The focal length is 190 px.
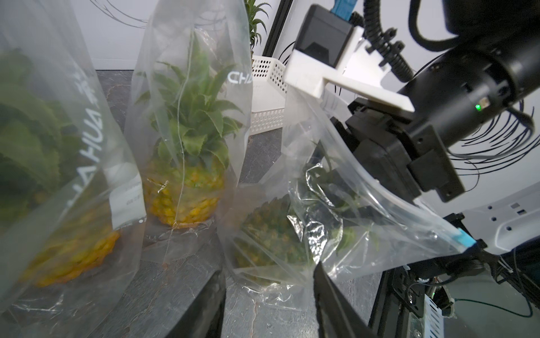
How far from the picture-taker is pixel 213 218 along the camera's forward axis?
307 millimetres

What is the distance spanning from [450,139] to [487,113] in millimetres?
25

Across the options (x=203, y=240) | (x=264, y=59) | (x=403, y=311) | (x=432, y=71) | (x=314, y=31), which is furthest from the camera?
(x=264, y=59)

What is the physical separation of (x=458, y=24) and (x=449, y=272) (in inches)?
16.67

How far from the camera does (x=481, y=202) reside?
0.550 metres

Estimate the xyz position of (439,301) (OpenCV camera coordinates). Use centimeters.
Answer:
(36.7, 26.2, 40.2)

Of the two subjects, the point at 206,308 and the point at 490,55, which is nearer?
the point at 206,308

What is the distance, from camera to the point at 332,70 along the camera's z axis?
0.121 meters

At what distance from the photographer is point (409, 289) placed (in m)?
0.380

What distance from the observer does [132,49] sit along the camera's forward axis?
0.469m

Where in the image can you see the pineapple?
(269,234)

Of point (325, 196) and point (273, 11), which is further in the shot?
point (273, 11)

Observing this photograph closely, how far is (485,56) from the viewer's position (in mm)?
122

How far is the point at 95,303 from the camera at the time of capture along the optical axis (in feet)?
0.634

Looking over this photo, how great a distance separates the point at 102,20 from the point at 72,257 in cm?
48.4

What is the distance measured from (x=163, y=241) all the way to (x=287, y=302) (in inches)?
7.73

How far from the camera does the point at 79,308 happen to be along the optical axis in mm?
184

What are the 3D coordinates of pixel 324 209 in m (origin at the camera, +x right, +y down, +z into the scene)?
(0.046, 0.029, 0.155)
